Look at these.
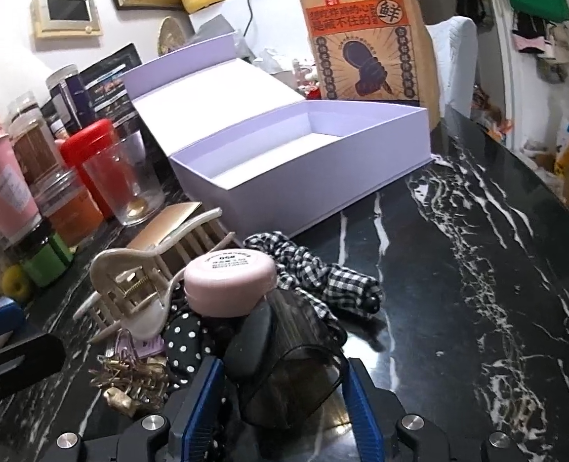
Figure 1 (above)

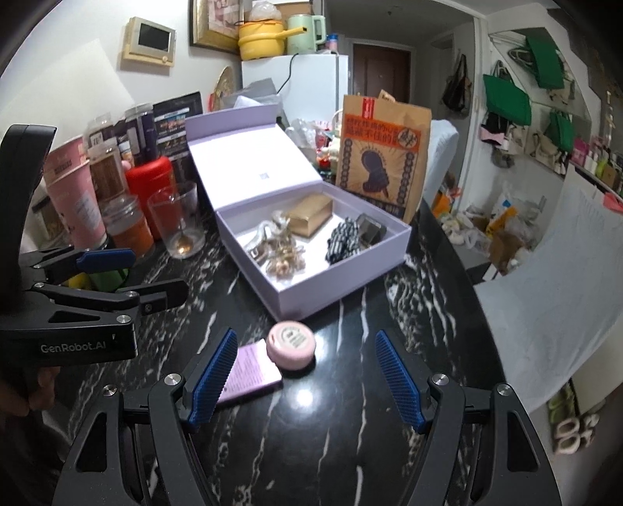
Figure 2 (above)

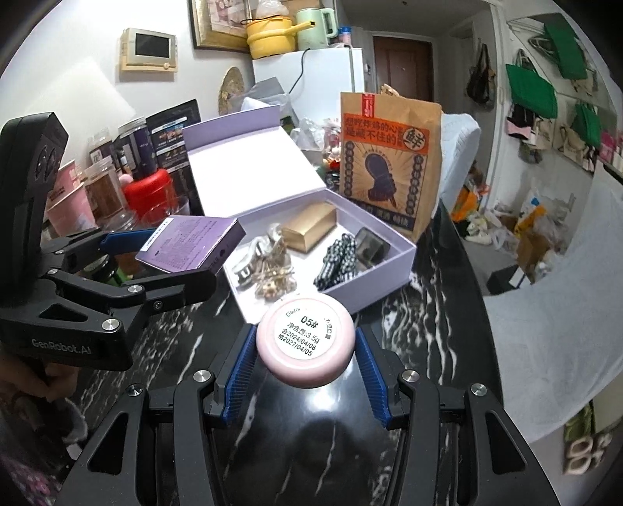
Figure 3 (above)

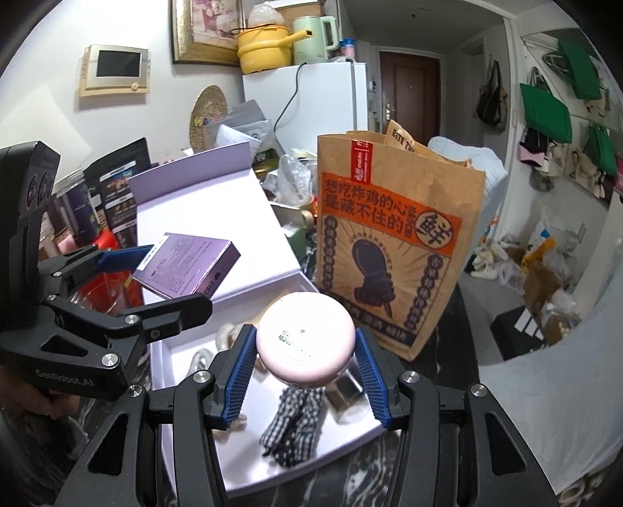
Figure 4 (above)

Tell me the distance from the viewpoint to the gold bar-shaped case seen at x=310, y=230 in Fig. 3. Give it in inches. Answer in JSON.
{"result_in": 14.2}
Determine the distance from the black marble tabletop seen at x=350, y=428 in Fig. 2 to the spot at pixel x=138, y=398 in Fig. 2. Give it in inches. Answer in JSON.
{"result_in": 7.1}
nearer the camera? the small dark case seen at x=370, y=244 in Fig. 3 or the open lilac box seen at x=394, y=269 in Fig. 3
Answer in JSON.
{"result": "open lilac box"}
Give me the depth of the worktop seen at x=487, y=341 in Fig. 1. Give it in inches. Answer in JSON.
{"result_in": 4.6}
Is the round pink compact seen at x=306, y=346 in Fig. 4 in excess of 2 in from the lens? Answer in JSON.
{"result": true}
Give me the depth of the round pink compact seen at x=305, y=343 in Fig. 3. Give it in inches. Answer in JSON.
{"result_in": 4.1}
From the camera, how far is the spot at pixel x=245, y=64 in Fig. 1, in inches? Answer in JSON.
{"result_in": 20.1}
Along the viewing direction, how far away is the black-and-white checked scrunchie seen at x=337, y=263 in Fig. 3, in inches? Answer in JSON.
{"result_in": 11.6}
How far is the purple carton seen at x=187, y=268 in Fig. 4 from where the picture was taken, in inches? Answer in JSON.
{"result_in": 5.4}
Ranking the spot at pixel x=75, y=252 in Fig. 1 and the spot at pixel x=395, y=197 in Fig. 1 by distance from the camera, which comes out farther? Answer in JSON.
{"result": "spot at pixel x=75, y=252 in Fig. 1"}
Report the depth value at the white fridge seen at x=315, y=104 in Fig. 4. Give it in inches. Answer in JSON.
{"result_in": 30.6}
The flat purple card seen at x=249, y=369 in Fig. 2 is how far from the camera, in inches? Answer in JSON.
{"result_in": 8.2}
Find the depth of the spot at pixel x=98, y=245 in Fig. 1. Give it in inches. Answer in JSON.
{"result_in": 14.3}
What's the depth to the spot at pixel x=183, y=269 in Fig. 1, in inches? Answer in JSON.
{"result_in": 6.3}
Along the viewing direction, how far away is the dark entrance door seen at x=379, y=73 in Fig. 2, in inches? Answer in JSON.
{"result_in": 105.8}
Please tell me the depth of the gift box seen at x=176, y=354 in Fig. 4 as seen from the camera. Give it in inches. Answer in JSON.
{"result_in": 11.1}
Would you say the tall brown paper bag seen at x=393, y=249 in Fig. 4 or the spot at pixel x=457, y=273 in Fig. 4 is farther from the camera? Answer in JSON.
{"result": "tall brown paper bag seen at x=393, y=249 in Fig. 4"}
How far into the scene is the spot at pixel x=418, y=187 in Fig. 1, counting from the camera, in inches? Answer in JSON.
{"result_in": 10.0}
